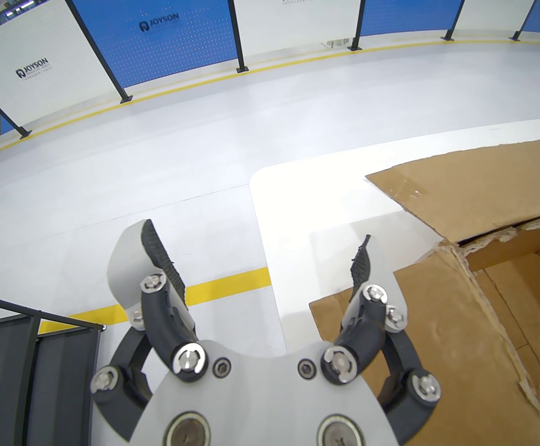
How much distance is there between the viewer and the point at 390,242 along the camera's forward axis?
32.2 centimetres

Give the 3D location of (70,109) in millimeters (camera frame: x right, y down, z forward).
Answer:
(-2246, -1375, 2198)

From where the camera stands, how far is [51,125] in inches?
86.39

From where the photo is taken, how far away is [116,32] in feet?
5.81

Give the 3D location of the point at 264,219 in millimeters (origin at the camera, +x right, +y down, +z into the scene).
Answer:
(6, -12, 365)

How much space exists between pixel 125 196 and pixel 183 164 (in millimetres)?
464

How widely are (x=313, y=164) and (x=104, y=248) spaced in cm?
131.9

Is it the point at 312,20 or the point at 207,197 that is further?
the point at 312,20

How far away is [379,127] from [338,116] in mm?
327

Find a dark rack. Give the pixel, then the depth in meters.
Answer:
(50,363), 0.830 meters

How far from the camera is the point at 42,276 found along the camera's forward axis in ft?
3.67

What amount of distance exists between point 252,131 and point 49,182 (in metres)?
1.76

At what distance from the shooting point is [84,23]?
5.396ft

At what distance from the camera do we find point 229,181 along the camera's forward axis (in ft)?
4.45

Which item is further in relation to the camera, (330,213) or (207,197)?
(207,197)

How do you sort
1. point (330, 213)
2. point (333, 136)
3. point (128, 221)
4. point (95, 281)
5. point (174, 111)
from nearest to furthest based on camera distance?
point (330, 213) < point (95, 281) < point (128, 221) < point (333, 136) < point (174, 111)

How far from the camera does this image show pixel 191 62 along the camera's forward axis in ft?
6.96

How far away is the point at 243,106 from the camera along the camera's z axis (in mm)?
1840
